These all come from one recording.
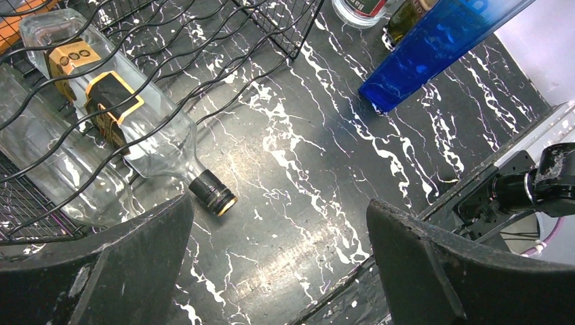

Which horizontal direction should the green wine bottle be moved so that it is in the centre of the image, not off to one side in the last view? Left.
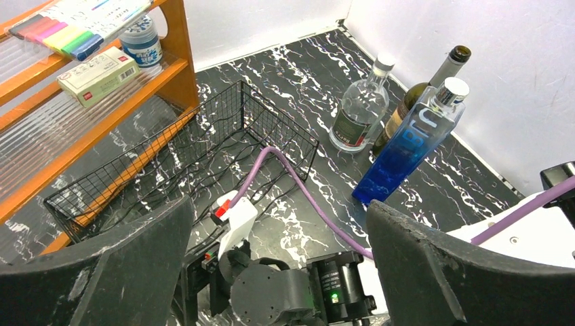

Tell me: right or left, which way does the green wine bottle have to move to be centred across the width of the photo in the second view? Left.
